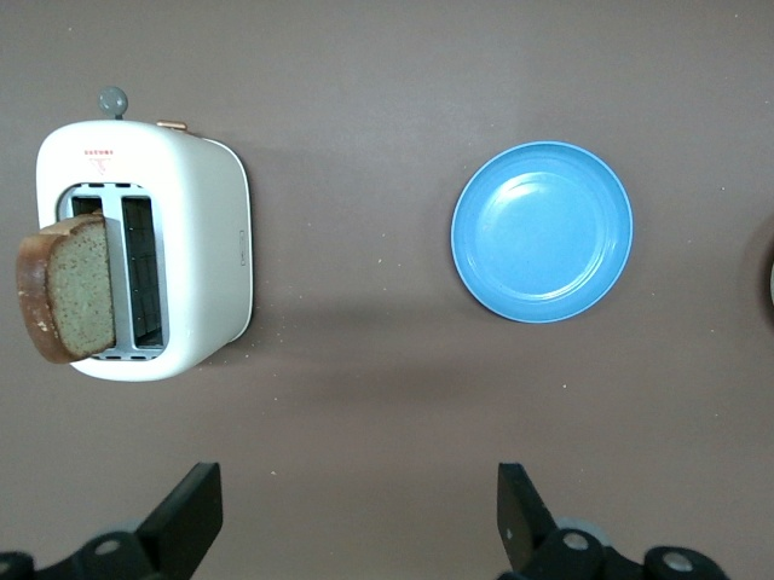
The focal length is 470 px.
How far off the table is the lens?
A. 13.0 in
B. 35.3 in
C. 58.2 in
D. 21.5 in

D.

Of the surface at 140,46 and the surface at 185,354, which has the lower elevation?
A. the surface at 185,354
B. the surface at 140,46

B.

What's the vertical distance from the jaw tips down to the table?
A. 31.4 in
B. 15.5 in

B.

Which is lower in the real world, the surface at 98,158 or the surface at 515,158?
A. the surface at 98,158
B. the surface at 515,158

B.

